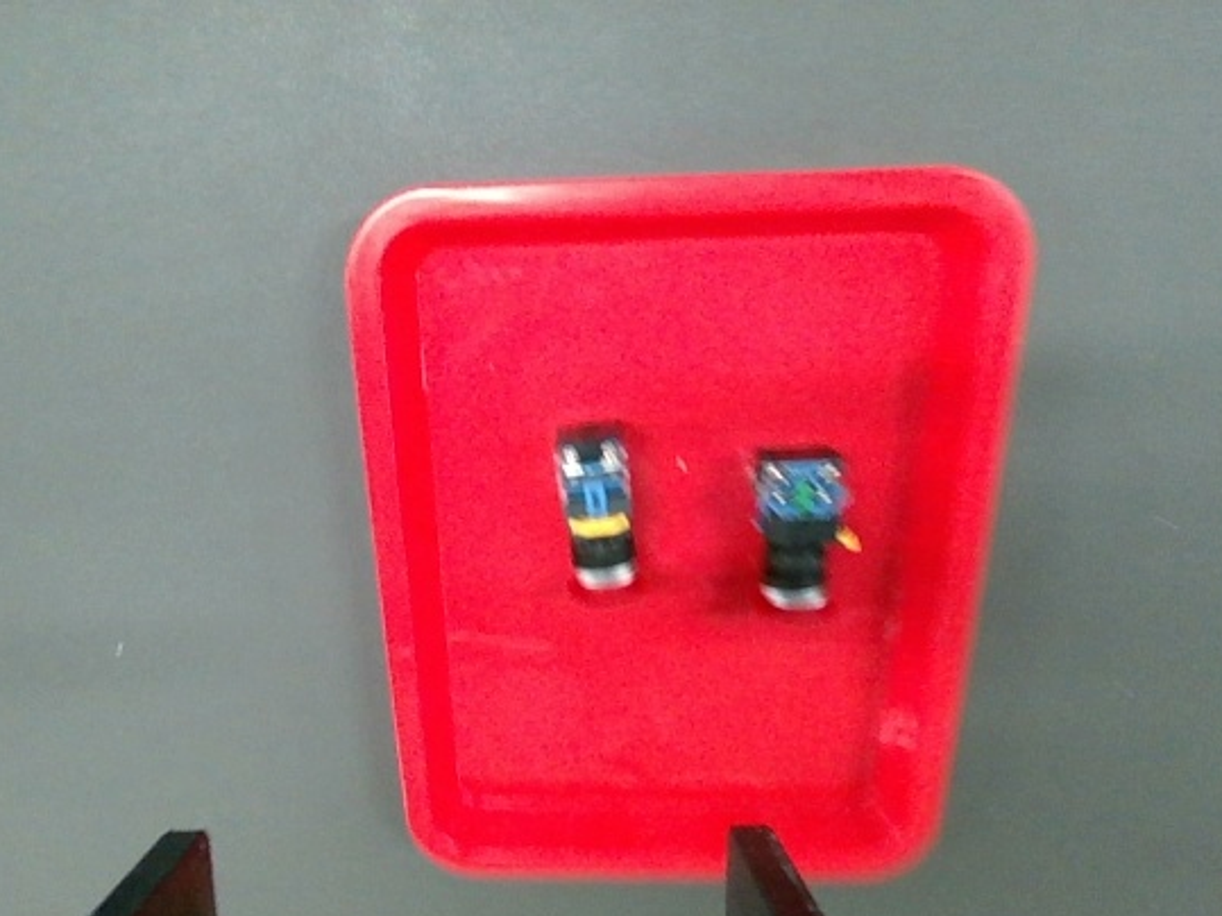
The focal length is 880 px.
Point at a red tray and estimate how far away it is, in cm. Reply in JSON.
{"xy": [590, 735], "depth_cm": 45.2}
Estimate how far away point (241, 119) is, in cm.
35.3
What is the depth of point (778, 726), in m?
0.44
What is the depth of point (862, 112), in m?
0.34
